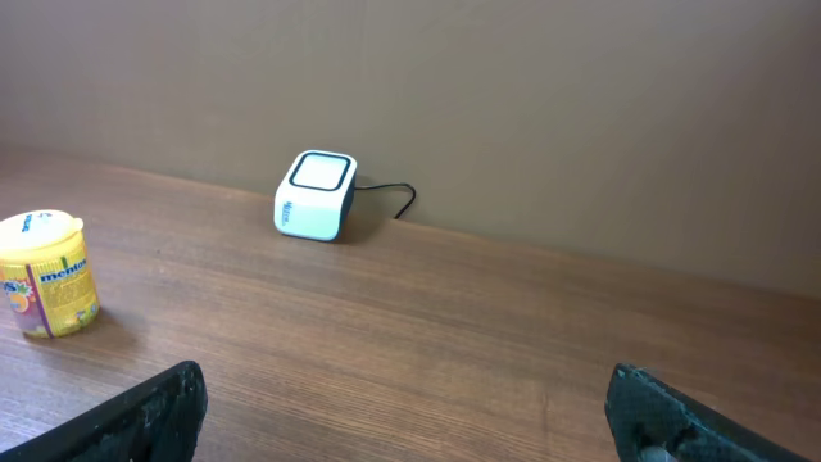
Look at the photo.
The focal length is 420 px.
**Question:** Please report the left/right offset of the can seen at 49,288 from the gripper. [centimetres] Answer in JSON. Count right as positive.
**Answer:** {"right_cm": -28.2}

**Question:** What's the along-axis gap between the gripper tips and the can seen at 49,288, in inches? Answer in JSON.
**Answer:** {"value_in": 7.9}

